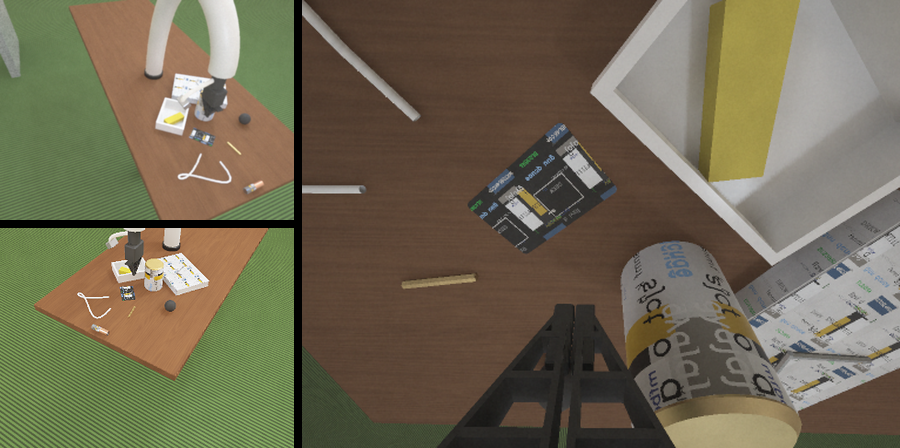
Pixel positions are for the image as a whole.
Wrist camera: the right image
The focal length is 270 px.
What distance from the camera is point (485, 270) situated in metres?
0.212

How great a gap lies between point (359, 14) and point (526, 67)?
0.257 ft

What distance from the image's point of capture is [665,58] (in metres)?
0.133

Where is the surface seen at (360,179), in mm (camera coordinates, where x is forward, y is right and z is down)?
(171, -152, -28)

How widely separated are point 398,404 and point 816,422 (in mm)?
522

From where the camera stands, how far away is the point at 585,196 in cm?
17.6

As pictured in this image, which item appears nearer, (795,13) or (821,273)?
(795,13)

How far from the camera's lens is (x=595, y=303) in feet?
0.759

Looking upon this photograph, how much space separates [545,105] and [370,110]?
0.097 meters

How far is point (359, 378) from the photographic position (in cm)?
29.8

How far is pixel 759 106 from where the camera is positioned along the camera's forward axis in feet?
0.417

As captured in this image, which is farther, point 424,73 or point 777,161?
point 777,161

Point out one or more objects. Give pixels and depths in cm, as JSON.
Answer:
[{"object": "card", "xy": [543, 190], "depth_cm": 17.4}, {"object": "hex key", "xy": [820, 356], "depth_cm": 22.1}, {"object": "tray", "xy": [815, 124], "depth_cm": 14.9}, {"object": "can", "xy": [700, 354], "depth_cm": 12.0}, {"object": "block", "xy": [743, 84], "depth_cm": 12.2}, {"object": "book", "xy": [833, 305], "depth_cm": 19.3}]

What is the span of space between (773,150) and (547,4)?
0.141 meters

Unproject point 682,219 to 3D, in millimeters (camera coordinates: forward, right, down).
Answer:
(186, 56, -3)

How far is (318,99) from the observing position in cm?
14.7

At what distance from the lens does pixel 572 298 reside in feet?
0.749

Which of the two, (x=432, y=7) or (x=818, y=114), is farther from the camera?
(x=818, y=114)
